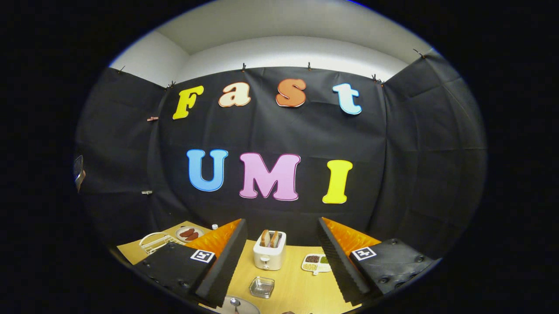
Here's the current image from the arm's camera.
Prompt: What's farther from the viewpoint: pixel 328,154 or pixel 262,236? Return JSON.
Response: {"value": "pixel 328,154"}

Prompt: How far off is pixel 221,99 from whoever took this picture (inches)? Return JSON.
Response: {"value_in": 33.4}

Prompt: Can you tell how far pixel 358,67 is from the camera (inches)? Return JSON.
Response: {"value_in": 32.7}

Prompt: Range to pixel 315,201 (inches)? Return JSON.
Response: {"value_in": 31.3}

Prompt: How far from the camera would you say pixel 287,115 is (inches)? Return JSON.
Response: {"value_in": 32.2}

